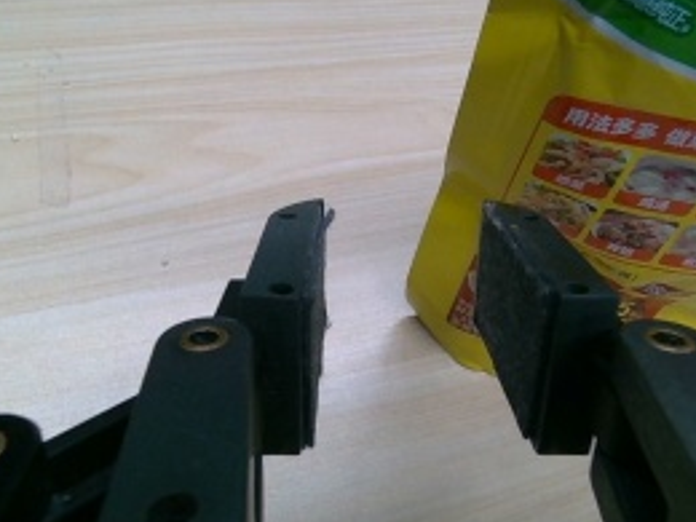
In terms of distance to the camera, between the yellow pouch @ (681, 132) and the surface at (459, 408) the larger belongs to the surface at (459, 408).
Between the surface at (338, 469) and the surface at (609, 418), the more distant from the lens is the surface at (338, 469).
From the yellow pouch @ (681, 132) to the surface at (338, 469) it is 10.9cm.
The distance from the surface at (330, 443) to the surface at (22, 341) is 8.9cm.
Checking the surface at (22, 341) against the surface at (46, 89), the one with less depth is the surface at (22, 341).
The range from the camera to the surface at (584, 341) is 7.8cm.
